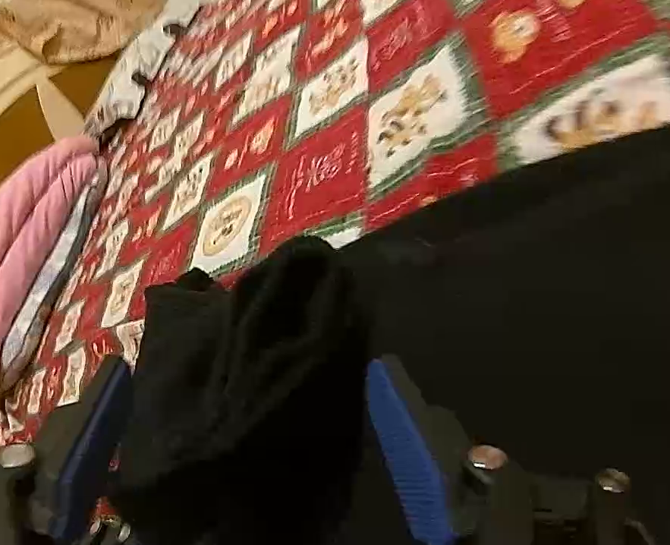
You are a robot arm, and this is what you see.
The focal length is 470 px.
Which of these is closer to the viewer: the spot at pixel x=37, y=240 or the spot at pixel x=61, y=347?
spot at pixel x=61, y=347
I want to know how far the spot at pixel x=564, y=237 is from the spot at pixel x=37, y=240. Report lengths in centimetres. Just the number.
88.6
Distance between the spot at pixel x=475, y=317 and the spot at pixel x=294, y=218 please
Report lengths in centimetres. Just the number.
16.4
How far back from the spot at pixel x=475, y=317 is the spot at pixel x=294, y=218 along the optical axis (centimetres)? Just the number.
13.7
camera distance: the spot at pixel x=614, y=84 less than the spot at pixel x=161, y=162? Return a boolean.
true
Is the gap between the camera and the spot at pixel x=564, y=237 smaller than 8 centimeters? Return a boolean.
false
